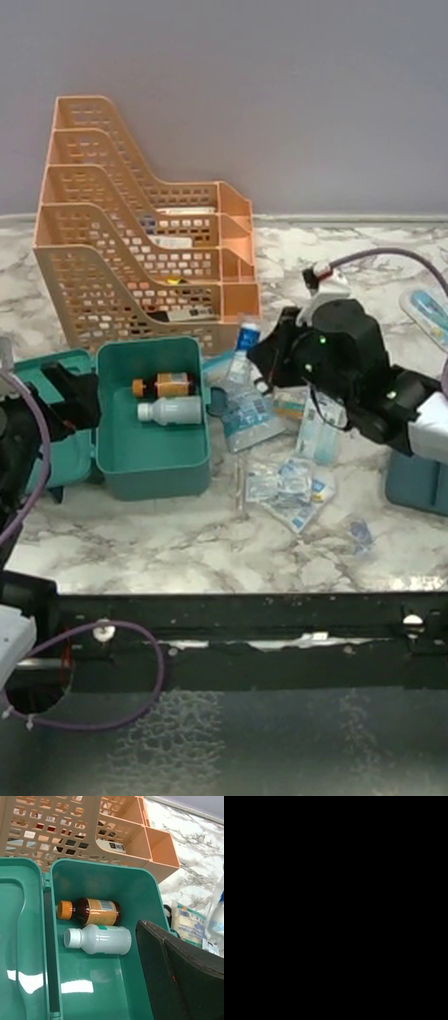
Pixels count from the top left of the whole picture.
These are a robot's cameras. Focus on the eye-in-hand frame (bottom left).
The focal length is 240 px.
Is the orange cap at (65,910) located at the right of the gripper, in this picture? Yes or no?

No.

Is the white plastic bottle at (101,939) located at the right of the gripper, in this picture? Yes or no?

Yes.

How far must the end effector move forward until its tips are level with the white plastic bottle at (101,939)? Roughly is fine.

~10 centimeters.

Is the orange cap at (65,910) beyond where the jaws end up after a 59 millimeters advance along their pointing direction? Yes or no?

Yes.

